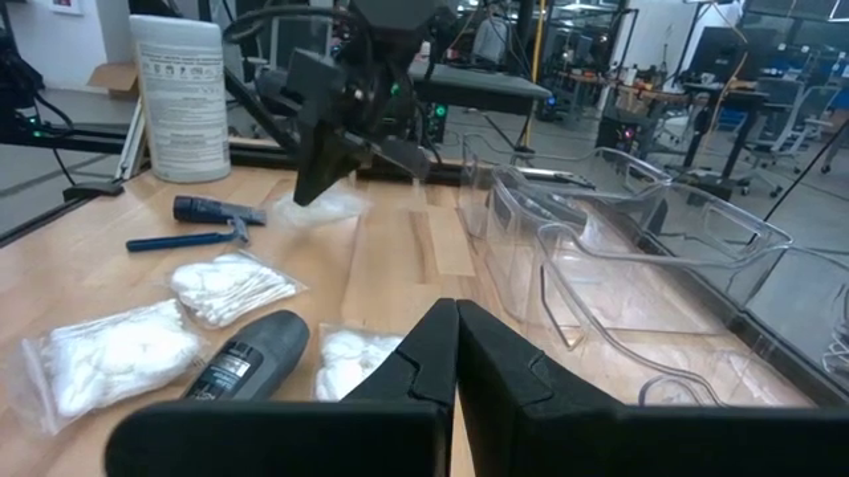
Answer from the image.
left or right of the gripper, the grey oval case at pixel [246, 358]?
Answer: left
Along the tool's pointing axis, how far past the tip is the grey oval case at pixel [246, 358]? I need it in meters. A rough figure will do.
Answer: 0.12
